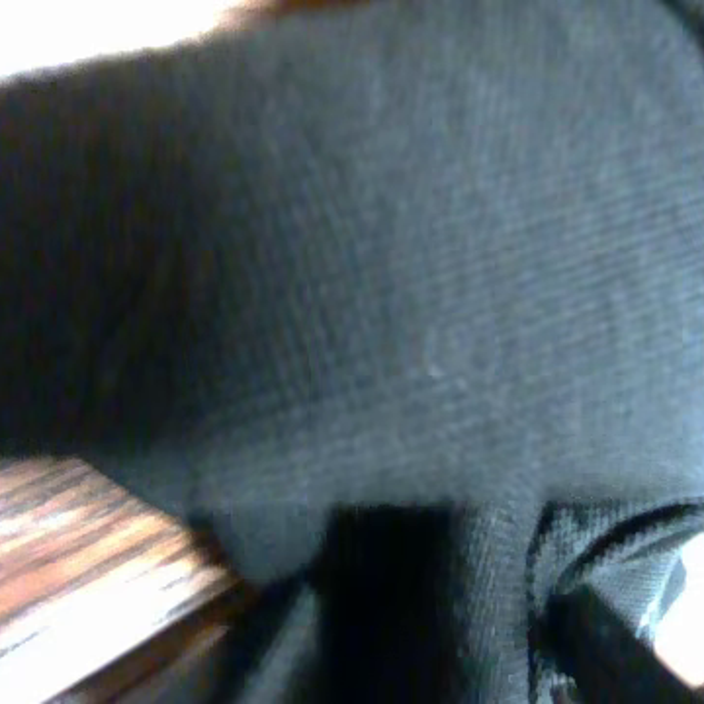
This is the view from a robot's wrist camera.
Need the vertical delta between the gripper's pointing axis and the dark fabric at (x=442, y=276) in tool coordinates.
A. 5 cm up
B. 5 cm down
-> A
